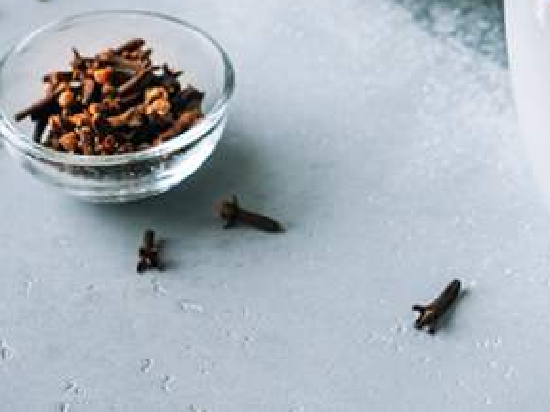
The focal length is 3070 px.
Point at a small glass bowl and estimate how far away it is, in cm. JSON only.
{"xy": [111, 166], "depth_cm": 59.2}
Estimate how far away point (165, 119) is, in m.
0.604
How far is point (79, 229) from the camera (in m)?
0.598
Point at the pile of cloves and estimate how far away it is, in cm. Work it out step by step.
Pixel: (113, 103)
Edge pixels: (16, 117), (201, 92)
Span in pixels = √((201 − 16)² + (117 − 92)²) = 187 px
Actual span ≈ 3.7 cm
Depth = focal length × actual span ÷ span in pixels = 3070 × 3.7 ÷ 187 = 60.7 cm
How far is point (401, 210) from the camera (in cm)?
60.4
